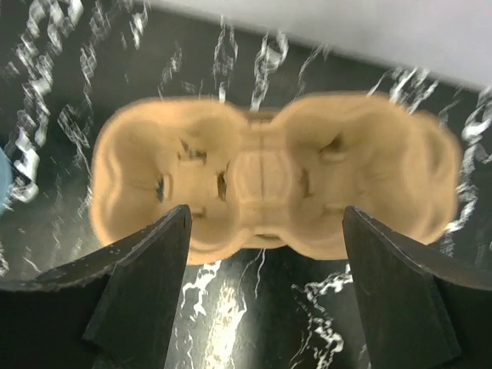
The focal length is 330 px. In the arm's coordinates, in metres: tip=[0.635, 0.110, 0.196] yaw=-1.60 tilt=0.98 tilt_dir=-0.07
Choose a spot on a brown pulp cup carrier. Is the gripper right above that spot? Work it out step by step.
Brown pulp cup carrier: pixel (268, 179)
Where the gripper would land: (262, 210)
Gap right in the image: about 0.003 m
Gap up in the image: about 0.018 m
Image right, in the arm's axes = (cos(yaw), sin(yaw)) = (cos(-1.60), sin(-1.60)) = (-0.029, -1.000)
Image up, in the arm's axes = (-sin(yaw), cos(yaw)) = (1.000, -0.029)
Move = gap right * image right + gap up * image up = 0.003 * (-0.029, -1.000) + 0.018 * (1.000, -0.029) = (0.018, -0.004) m
Goal = tip + move = (0.635, 0.110) + (0.018, -0.004) = (0.653, 0.106) m
Distance to move = sqrt(0.018^2 + (-0.004)^2) = 0.018 m
Lined up (within 0.02 m)? 0.018 < 0.02, so yes
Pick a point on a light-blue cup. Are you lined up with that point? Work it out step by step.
Light-blue cup: pixel (3, 173)
Where the gripper would land: (262, 210)
Gap right in the image: about -0.233 m
Gap up in the image: about 0.033 m
Image right, in the arm's axes = (cos(yaw), sin(yaw)) = (cos(-1.60), sin(-1.60)) = (-0.029, -1.000)
Image up, in the arm's axes = (-sin(yaw), cos(yaw)) = (1.000, -0.029)
Move = gap right * image right + gap up * image up = -0.233 * (-0.029, -1.000) + 0.033 * (1.000, -0.029) = (0.040, 0.232) m
Goal = tip + move = (0.635, 0.110) + (0.040, 0.232) = (0.675, 0.342) m
Distance to move = sqrt(0.040^2 + 0.232^2) = 0.235 m
Lined up (within 0.02 m)? 0.235 >= 0.02, so no
